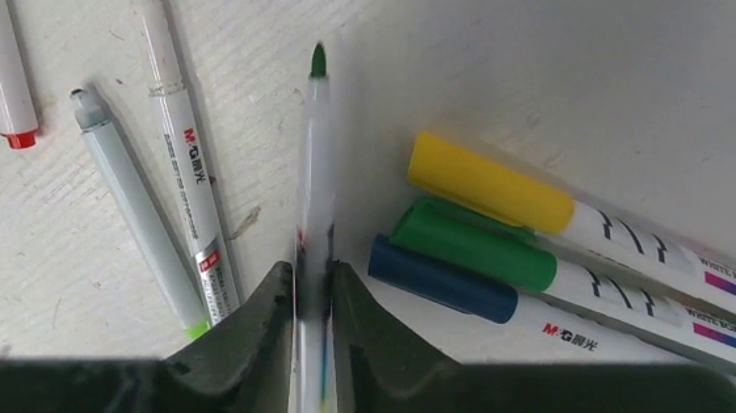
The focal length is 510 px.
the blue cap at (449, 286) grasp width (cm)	1.0
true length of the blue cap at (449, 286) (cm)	4.0
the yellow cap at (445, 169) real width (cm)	1.2
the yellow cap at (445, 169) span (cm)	4.1
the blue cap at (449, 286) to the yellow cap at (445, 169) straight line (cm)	3.3
